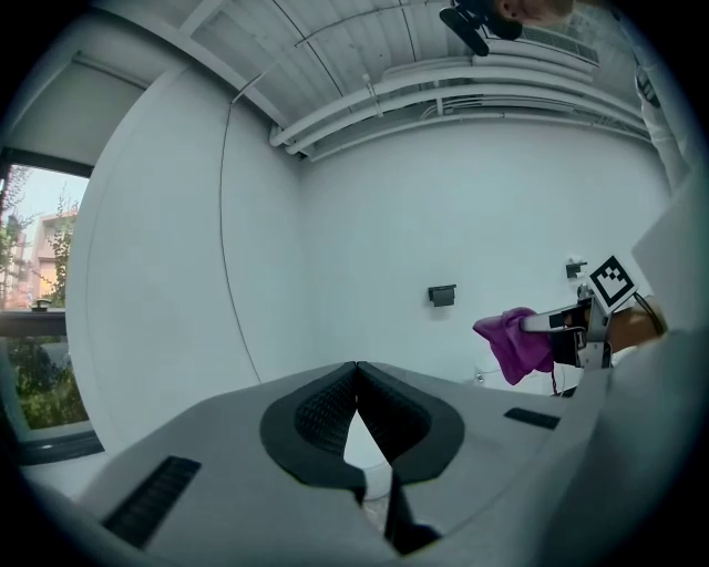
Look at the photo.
**How much distance separates the camera from the surface at (355, 340)? A rough figure will do.**
approximately 137 centimeters

**From where this photo was taken, how far away is the surface at (421, 152)? A rough figure will do.**
approximately 119 centimeters

**the surface at (440, 154) further from lens than the surface at (341, 138)
Answer yes or no.**
no

